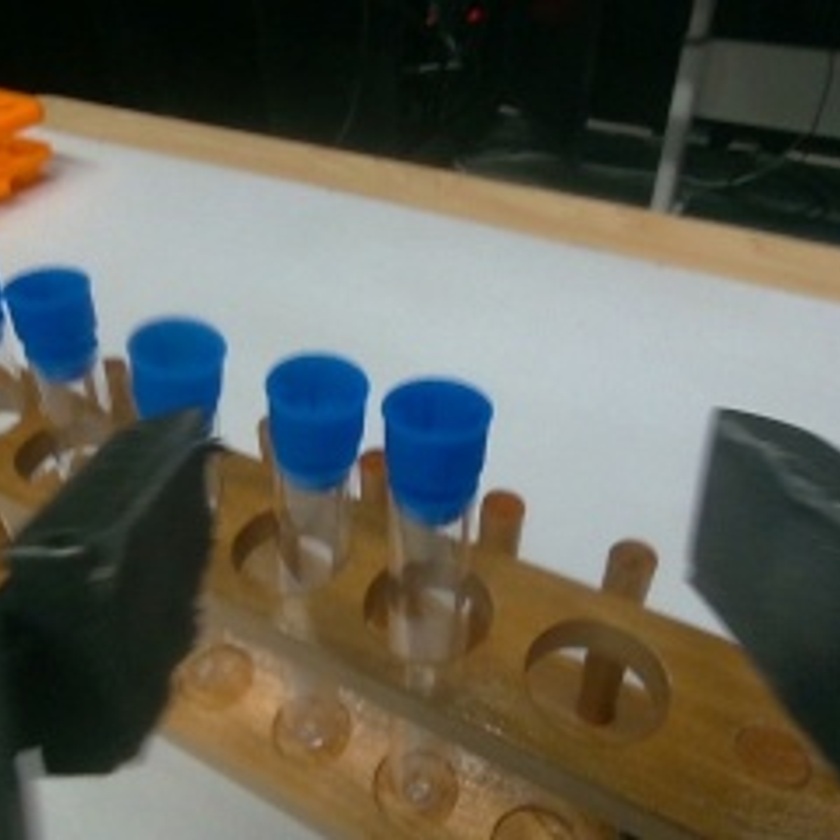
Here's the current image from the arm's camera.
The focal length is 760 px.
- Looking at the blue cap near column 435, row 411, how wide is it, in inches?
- 0.6 in
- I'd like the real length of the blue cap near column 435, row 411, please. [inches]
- 0.9 in
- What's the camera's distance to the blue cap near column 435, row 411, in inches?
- 4.6 in
